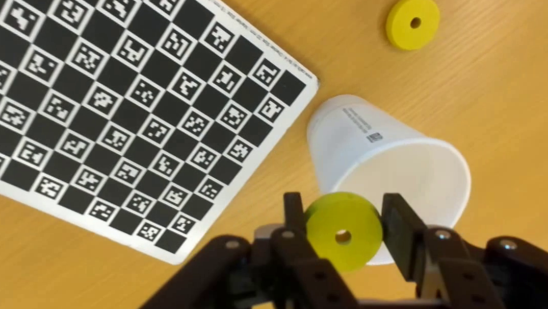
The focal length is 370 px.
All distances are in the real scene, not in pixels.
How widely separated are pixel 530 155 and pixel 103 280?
41.8 centimetres

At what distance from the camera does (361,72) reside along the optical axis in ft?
0.937

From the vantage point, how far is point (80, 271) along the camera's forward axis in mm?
339

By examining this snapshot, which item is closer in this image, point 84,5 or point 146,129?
point 84,5

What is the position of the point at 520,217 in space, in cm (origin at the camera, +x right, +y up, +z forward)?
(26.1, -6.6, 39.2)

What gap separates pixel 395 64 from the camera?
287mm

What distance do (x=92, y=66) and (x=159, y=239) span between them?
145 millimetres

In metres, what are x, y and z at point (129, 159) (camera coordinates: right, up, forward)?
(-0.106, -0.003, 0.275)

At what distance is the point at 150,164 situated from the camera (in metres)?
0.280

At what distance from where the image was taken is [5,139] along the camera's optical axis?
0.252m

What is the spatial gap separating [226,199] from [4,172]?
6.16 inches

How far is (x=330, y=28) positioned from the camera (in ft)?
0.874

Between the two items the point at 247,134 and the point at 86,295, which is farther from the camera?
the point at 86,295

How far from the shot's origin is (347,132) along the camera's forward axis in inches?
9.09

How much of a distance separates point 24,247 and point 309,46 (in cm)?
28.8

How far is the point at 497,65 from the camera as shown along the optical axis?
30.0 centimetres

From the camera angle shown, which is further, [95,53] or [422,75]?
[422,75]

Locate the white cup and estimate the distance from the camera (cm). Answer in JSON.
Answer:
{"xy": [356, 148], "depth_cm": 21.0}
